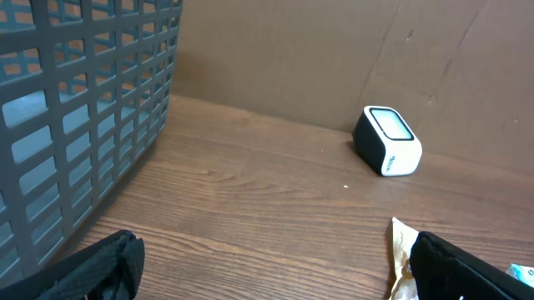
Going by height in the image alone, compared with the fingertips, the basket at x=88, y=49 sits higher.
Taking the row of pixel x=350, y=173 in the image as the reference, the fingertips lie below it.
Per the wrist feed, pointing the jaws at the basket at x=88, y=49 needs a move up.
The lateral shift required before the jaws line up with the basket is 118mm to the left.
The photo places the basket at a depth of 177mm.
